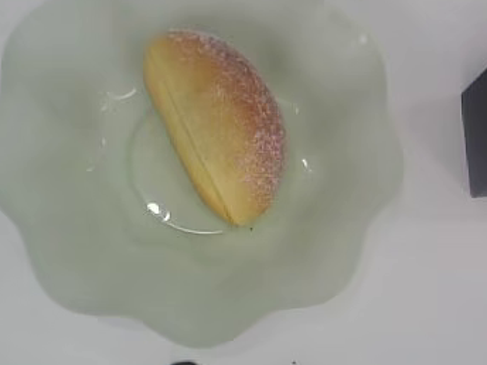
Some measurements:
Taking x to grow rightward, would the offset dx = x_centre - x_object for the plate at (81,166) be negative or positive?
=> Positive.
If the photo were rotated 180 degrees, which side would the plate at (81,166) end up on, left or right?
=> Right.
